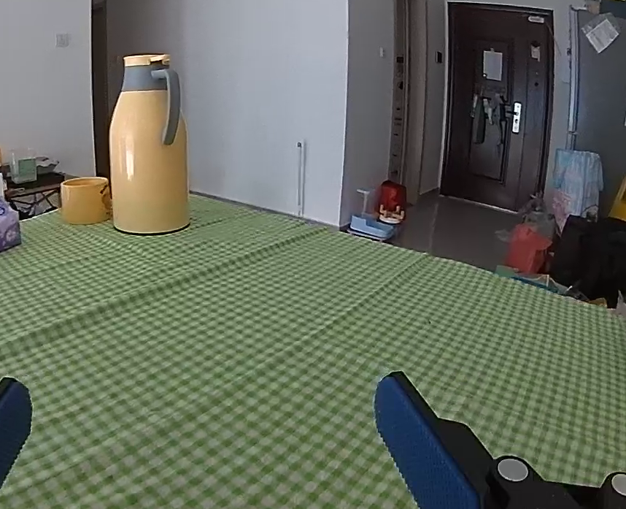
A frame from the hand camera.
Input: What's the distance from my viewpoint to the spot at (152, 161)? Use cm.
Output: 69.8
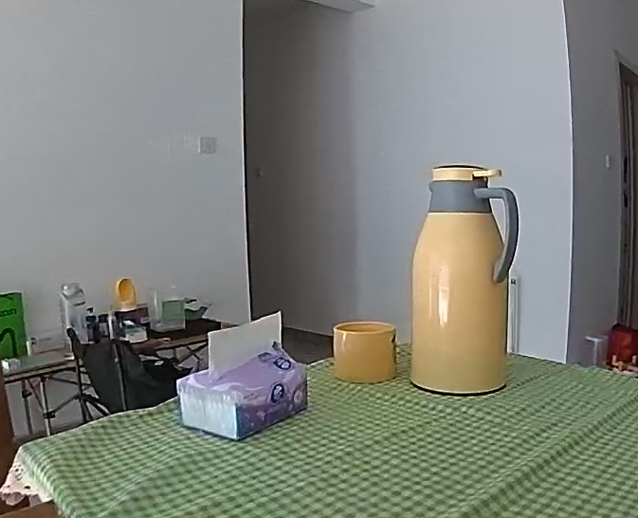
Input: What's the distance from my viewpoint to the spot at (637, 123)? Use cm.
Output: 389.3
